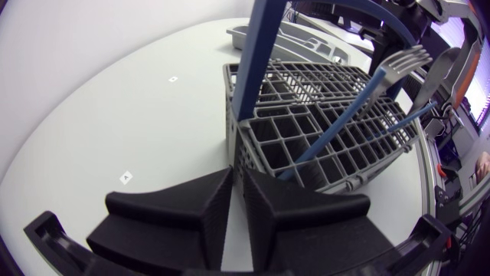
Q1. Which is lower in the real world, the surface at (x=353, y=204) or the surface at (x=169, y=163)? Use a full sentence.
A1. The one that's lower is the surface at (x=169, y=163).

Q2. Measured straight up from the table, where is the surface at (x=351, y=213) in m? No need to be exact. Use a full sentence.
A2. The surface at (x=351, y=213) is 0.16 m above the table.

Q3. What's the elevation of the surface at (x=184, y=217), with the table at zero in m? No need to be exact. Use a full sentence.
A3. The surface at (x=184, y=217) is 0.16 m above the table.

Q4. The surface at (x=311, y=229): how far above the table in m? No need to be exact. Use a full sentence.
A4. Relative to the table, the height of the surface at (x=311, y=229) is 0.16 m.

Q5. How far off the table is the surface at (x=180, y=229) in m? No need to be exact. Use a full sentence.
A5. Measured up from the table, the surface at (x=180, y=229) is at 0.16 m.

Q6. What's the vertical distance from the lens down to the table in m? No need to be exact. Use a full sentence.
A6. The camera is 0.21 m above the table.

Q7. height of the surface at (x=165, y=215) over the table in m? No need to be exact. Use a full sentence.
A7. The surface at (x=165, y=215) is 0.16 m above the table.

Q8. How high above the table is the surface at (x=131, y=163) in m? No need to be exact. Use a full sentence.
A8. The surface at (x=131, y=163) is 0.00 m above the table.

